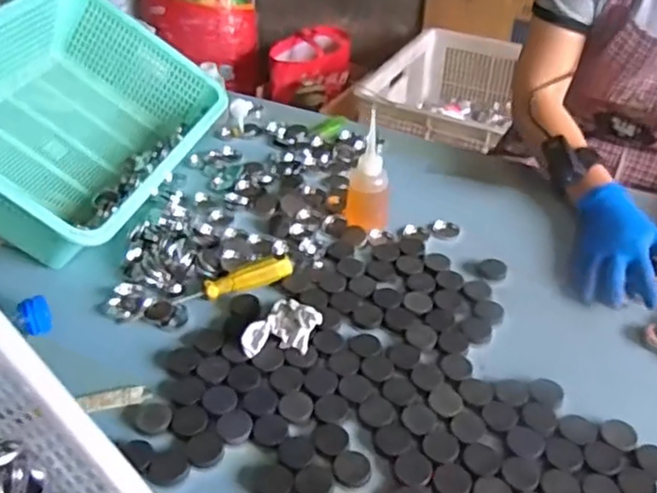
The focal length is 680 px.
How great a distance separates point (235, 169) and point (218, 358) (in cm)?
38.5

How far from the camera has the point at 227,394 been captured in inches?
26.46

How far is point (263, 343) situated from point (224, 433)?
0.365ft

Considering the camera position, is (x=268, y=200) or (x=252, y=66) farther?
(x=252, y=66)

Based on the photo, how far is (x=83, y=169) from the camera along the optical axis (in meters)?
0.947

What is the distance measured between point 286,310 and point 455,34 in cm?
164.9

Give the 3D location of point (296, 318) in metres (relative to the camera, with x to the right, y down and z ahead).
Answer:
(-0.034, 0.076, 0.719)

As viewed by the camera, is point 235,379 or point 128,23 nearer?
point 235,379

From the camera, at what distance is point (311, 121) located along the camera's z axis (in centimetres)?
111.3

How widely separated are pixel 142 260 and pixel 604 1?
27.85 inches

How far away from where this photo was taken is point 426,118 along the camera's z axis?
5.586 feet

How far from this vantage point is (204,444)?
632 millimetres

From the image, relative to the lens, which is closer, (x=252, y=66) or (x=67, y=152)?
(x=67, y=152)

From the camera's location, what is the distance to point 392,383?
68.4 cm

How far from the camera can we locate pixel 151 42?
40.29 inches

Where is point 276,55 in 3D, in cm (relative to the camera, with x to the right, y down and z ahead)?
(-16.3, -60.3, 216.0)

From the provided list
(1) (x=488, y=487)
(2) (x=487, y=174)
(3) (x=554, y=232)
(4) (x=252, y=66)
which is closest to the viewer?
(1) (x=488, y=487)

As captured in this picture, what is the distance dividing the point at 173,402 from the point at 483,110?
5.734 feet

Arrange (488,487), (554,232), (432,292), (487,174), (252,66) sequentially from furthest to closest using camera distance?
(252,66) > (487,174) > (554,232) > (432,292) > (488,487)

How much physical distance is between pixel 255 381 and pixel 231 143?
0.480m

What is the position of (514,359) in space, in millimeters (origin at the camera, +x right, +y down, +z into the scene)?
(194, 118, 711)

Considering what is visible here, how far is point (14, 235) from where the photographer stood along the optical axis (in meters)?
0.808

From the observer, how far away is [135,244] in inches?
33.06
